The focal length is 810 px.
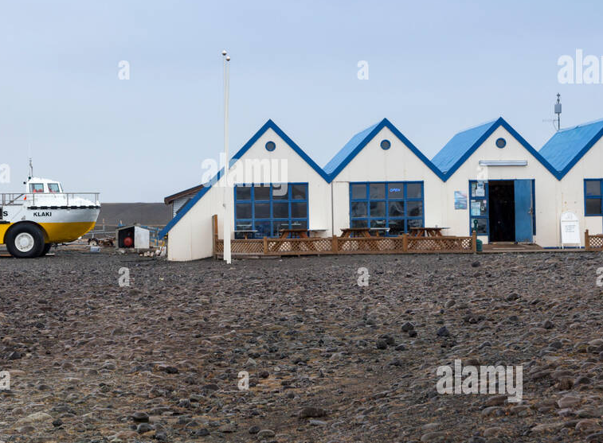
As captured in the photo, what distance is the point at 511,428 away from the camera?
6142 millimetres

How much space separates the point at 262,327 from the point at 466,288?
5.16 metres

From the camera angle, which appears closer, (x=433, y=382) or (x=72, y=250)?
(x=433, y=382)

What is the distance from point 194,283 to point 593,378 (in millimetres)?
12784

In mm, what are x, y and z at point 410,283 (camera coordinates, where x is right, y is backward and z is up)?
(2328, -17508, -1332)

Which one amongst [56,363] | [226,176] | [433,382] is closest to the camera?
[433,382]

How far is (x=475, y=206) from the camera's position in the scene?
30245mm

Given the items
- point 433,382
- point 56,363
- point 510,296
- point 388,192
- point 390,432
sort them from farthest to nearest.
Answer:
1. point 388,192
2. point 510,296
3. point 56,363
4. point 433,382
5. point 390,432

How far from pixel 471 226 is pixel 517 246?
71.7 inches

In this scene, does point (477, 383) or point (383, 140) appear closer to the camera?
point (477, 383)

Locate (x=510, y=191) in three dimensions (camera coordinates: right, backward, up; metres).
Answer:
(8.04, -31.79, 1.17)

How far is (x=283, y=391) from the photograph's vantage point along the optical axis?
8.83 m

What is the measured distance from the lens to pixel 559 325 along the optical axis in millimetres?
10141

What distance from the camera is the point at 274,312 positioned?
13826mm

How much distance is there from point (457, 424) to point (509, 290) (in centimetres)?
894

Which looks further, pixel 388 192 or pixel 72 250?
pixel 72 250

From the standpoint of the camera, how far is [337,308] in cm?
1419

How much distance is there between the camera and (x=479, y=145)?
30209mm

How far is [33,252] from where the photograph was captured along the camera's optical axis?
30594mm

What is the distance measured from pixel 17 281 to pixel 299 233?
11.7m

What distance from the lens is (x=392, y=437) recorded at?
6420 mm

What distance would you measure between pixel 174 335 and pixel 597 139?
23.0 meters

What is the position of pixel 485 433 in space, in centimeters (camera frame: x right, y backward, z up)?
(135, -607, -157)
